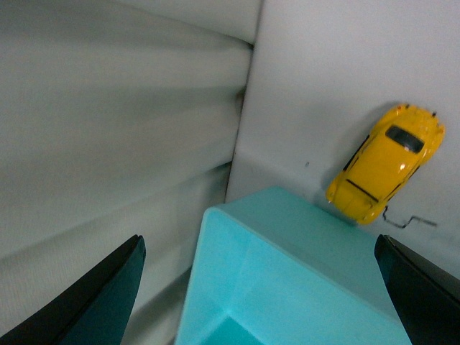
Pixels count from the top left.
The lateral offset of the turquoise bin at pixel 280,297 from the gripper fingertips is 5.2 cm to the right.
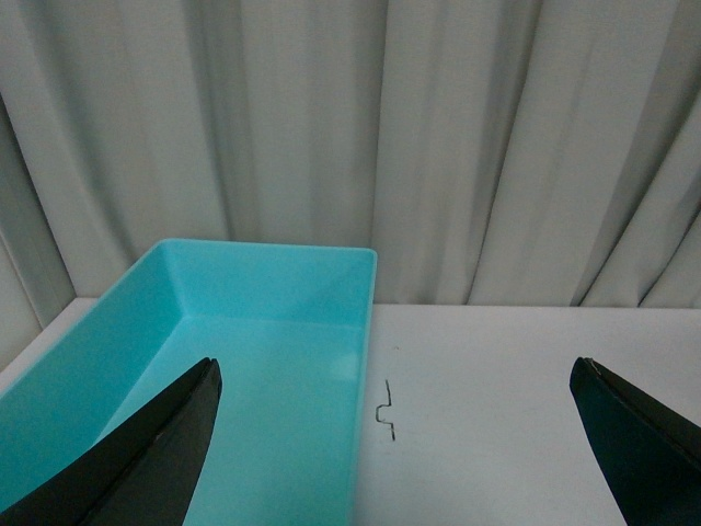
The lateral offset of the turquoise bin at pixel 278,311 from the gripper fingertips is 9.1 cm to the left.
